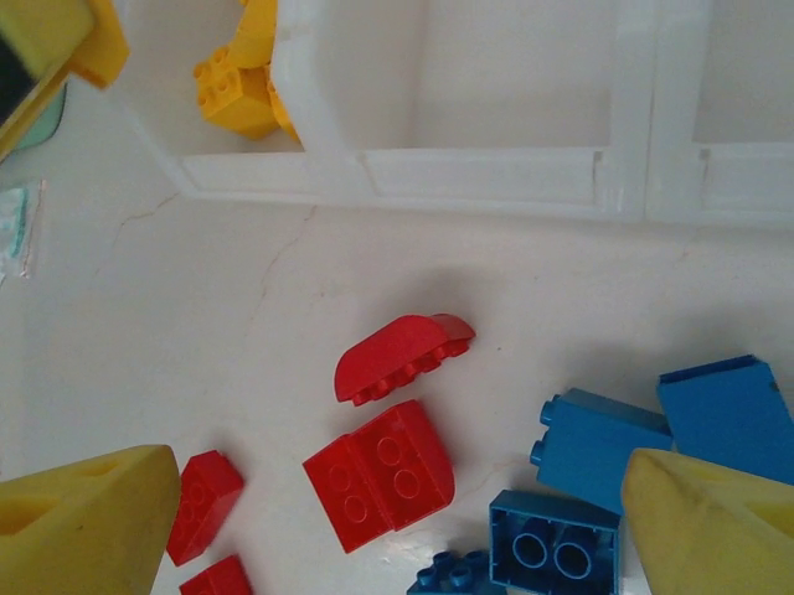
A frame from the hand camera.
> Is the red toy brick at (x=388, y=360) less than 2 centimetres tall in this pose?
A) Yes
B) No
B)
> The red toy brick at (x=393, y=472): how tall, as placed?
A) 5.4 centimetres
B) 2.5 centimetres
B)
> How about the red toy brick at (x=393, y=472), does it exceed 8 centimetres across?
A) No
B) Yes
A)
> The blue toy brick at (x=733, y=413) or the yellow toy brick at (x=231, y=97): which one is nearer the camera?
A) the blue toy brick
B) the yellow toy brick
A)
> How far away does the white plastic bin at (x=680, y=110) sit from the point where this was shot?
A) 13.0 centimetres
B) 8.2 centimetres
A)
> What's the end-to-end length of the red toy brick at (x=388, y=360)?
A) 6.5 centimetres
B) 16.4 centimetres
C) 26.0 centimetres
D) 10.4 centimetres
A)
